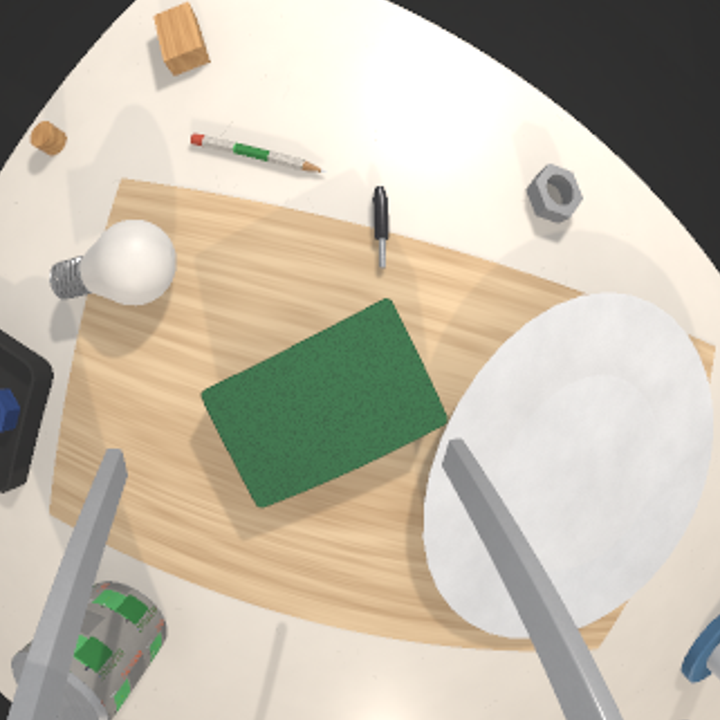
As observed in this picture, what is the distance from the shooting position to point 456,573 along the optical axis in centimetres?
24.9

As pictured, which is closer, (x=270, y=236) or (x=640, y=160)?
(x=270, y=236)

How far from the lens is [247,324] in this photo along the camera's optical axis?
0.811ft

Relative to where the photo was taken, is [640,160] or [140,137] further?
[640,160]

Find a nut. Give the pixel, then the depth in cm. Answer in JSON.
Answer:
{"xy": [564, 189], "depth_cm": 24.6}

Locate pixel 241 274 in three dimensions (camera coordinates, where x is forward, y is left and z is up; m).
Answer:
(0.245, 0.072, 0.052)

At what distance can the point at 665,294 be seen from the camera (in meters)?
0.26

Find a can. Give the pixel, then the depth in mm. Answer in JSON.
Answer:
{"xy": [106, 656], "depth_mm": 182}

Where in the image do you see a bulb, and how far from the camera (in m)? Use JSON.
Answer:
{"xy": [120, 265], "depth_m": 0.191}

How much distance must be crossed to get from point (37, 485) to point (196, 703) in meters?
0.24

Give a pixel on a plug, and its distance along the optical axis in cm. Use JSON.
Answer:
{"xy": [380, 223], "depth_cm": 23.9}

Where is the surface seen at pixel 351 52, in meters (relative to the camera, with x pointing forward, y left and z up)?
(0.240, -0.006, 0.213)

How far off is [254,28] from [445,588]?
41.5cm

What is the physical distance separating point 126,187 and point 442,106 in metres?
0.23

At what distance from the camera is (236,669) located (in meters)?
0.27

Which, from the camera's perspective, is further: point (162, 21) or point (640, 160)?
point (640, 160)

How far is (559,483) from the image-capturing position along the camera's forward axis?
260mm

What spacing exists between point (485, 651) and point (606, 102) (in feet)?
5.58

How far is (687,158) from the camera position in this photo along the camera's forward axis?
1224 millimetres

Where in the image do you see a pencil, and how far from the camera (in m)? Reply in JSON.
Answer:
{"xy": [254, 153], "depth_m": 0.234}

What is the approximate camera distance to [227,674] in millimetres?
265

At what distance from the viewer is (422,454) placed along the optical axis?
25.8cm

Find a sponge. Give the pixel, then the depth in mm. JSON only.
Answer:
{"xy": [326, 404], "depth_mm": 215}
